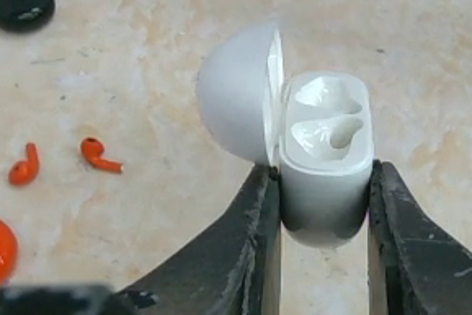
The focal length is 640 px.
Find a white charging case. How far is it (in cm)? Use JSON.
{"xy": [304, 128], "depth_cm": 13.8}
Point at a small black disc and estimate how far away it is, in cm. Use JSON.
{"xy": [20, 5], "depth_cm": 48.6}
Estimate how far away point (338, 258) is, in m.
0.406
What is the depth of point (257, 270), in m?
0.094
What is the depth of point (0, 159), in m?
0.418
